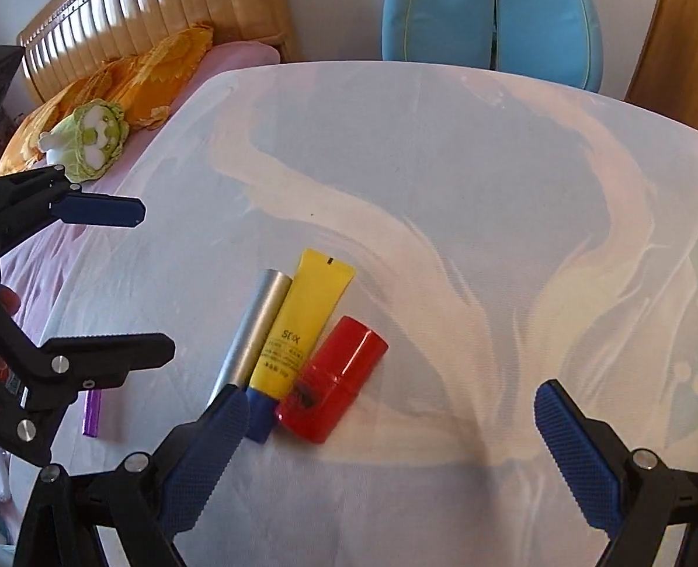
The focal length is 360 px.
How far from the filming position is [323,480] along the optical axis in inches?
5.59

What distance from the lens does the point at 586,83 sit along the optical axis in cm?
48.0

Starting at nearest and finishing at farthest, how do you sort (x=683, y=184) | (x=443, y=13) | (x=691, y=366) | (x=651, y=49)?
(x=691, y=366) → (x=683, y=184) → (x=443, y=13) → (x=651, y=49)

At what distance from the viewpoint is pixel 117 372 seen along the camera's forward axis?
106mm

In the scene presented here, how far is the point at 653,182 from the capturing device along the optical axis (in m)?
0.180

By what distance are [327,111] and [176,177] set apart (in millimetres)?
134

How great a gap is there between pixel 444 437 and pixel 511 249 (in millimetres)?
104

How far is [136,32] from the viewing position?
893 millimetres

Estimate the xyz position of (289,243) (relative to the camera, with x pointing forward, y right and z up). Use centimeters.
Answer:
(20.6, -3.5, 2.3)

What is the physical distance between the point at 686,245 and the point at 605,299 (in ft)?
0.292

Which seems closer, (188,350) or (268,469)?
(268,469)

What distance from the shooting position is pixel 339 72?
0.293 m

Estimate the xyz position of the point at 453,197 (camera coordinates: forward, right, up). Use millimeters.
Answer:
(201, 61, 51)

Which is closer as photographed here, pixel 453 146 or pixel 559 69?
pixel 453 146

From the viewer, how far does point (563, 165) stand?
0.199m

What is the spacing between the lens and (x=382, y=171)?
8.66 inches

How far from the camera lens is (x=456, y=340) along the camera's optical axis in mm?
161

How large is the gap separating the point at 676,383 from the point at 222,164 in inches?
13.15

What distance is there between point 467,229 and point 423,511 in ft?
0.478

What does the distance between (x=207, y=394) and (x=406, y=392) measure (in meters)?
0.102

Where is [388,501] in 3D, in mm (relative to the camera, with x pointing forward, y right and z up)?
(133, 14, -94)

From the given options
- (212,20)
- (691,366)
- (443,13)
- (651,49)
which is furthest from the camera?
(212,20)

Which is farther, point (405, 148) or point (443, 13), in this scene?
point (443, 13)
